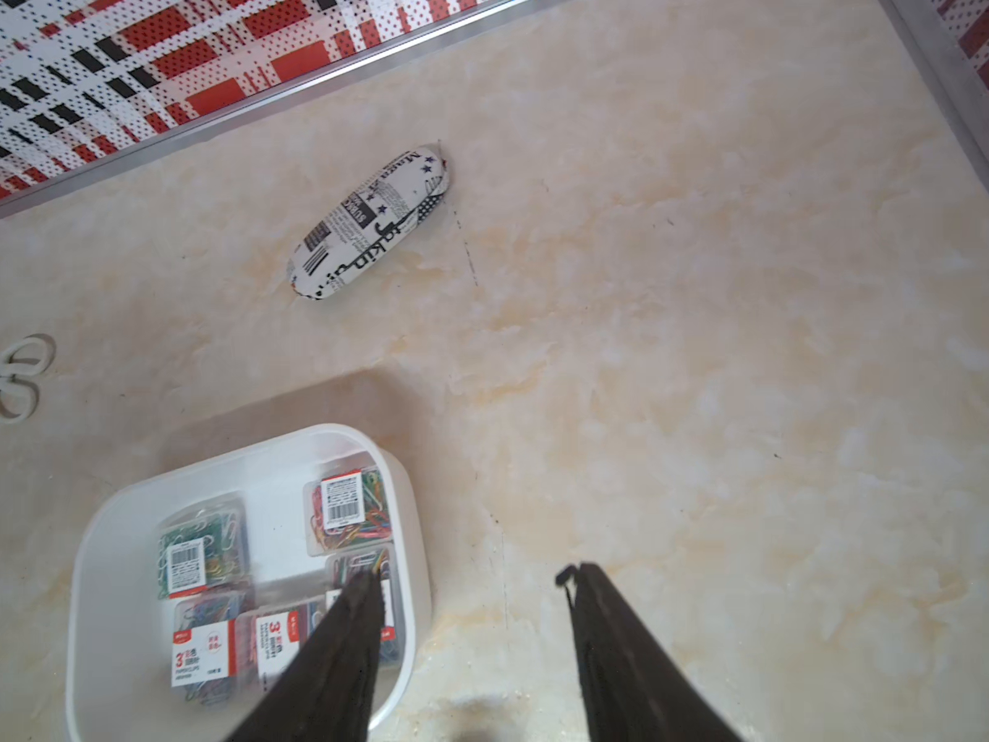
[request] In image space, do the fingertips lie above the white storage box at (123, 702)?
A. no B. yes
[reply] B.
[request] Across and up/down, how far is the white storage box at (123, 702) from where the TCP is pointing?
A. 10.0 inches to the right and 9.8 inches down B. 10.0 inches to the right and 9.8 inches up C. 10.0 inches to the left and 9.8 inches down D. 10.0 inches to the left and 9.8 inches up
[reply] C.
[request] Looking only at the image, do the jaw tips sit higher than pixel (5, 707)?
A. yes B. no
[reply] A.
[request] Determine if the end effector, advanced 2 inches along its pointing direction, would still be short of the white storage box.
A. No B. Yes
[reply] B.
